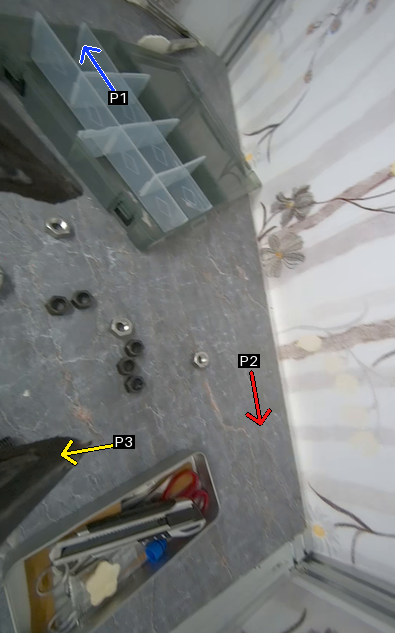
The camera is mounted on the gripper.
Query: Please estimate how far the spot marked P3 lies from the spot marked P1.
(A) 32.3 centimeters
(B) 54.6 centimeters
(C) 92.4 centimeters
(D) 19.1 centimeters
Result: B
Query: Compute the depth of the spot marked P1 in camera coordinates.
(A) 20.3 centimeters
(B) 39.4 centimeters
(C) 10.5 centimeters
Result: B
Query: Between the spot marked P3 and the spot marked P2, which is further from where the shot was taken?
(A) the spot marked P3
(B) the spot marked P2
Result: B
